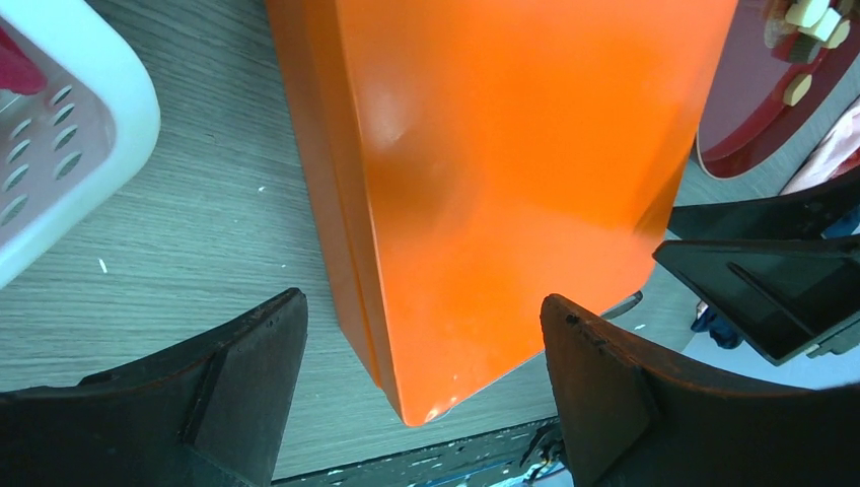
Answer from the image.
- Does the TCP fall short of the orange box at (x=497, y=116) after 0.028 m along its heading?
- yes
- Give the straight-line distance between the white basket at (x=79, y=131) and the tool tip. I need it in meters.
- about 0.103 m
- Should you shift left or right to be lined up with the orange box at (x=497, y=116)?
- right
